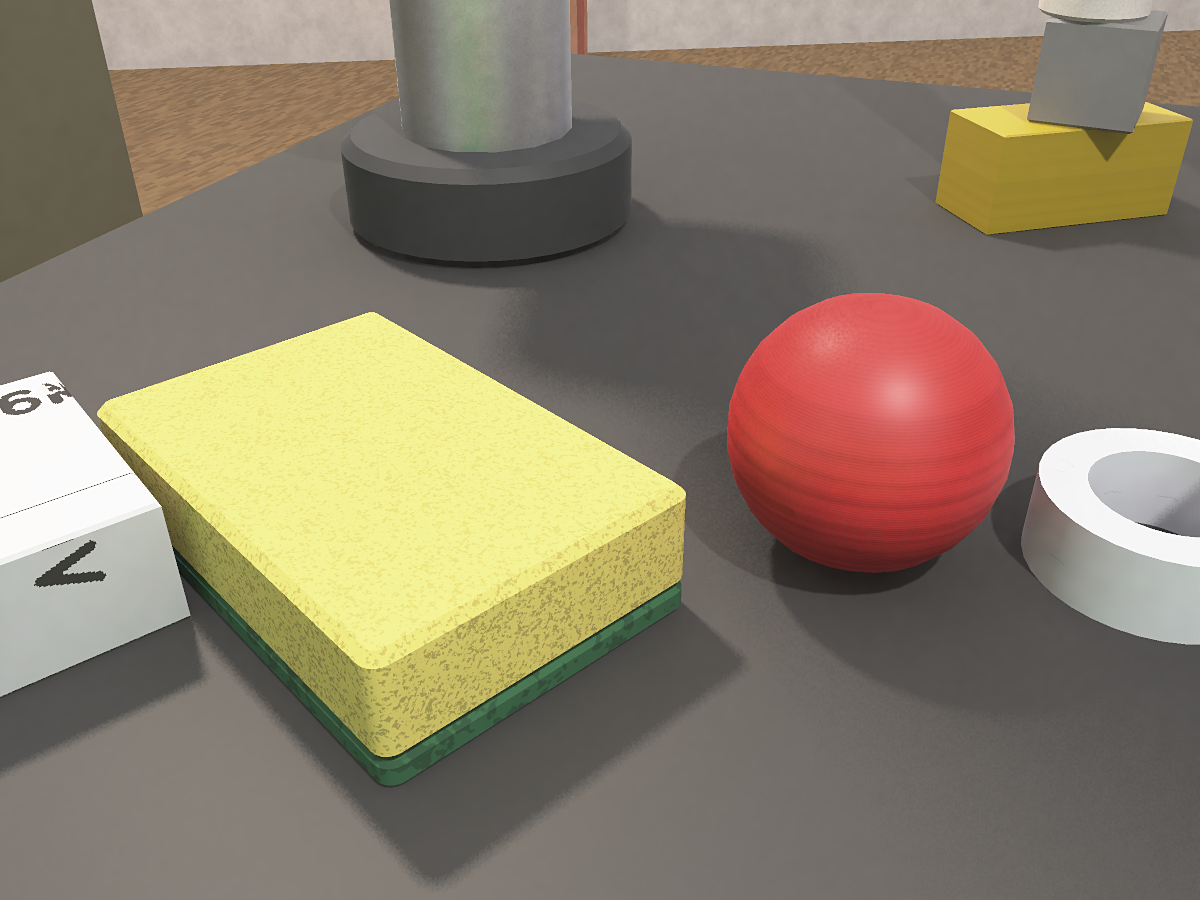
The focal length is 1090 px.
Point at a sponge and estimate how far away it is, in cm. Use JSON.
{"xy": [400, 532], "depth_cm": 19.8}
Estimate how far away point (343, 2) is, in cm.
330.2
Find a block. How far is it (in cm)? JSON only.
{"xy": [1095, 73], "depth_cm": 37.9}
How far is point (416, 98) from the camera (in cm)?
37.5
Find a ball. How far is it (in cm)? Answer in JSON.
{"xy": [870, 432], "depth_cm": 19.9}
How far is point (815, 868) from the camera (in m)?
0.172
